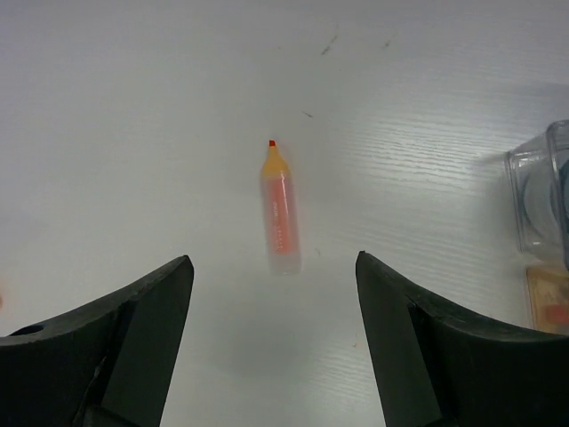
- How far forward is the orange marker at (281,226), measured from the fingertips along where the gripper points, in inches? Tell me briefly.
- The approach depth from the fingertips to the orange marker at (281,226) is about 3.6 inches.
